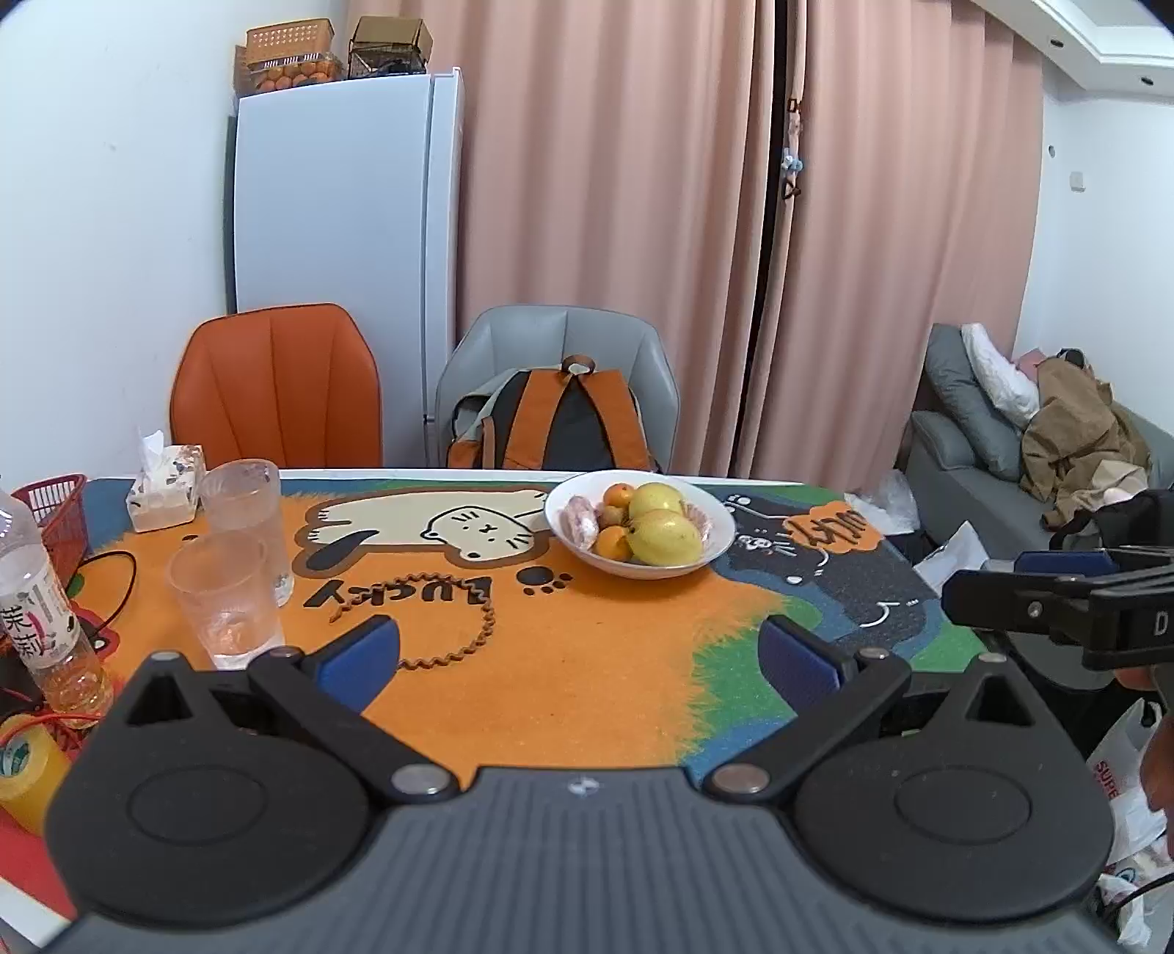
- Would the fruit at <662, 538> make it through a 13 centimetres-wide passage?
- Yes.
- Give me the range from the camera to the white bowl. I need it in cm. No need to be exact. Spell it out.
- Sixty-six centimetres.
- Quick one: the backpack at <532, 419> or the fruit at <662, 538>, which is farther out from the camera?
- The backpack.
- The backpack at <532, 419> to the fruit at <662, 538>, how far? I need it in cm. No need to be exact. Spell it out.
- Fifty-three centimetres.
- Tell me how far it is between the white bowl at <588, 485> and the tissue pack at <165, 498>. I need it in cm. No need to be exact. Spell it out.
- Fifty-three centimetres.
